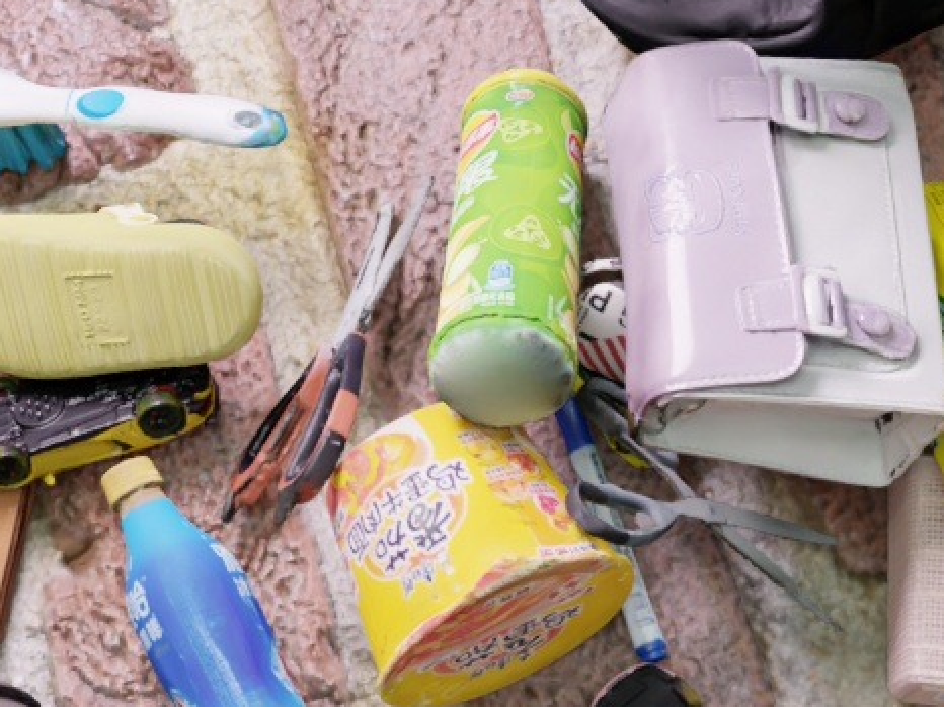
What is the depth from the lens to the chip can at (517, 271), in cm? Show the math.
Edge pixels: (517, 68), (504, 429)
Physical size parallel to the image plane ≈ 18.5 cm
Size in the image = √((517 - 504)² + (429 - 68)²) = 361 px
Focal length ≈ 1860 px
Distance from the camera = focal length · physical size / size in the image = 1860 · 18.5 / 361 = 95.3 cm
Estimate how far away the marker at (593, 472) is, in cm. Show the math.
Edge pixels: (568, 401), (656, 663)
Physical size parallel to the image plane ≈ 14.5 cm
Size in the image = √((656 - 568)² + (663 - 401)²) = 276 px
Distance from the camera = focal length · physical size / size in the image = 1860 · 14.5 / 276 = 97.7 cm
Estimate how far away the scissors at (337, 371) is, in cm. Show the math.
Edge pixels: (432, 178), (242, 510)
Physical size parallel to the image plane ≈ 20.3 cm
Size in the image = √((432 - 242)² + (510 - 178)²) = 383 px
Distance from the camera = focal length · physical size / size in the image = 1860 · 20.3 / 383 = 98.6 cm
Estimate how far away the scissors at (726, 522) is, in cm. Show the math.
Edge pixels: (584, 380), (838, 628)
Physical size parallel to the image plane ≈ 17.6 cm
Size in the image = √((838 - 584)² + (628 - 380)²) = 355 px
Distance from the camera = focal length · physical size / size in the image = 1860 · 17.6 / 355 = 92.2 cm
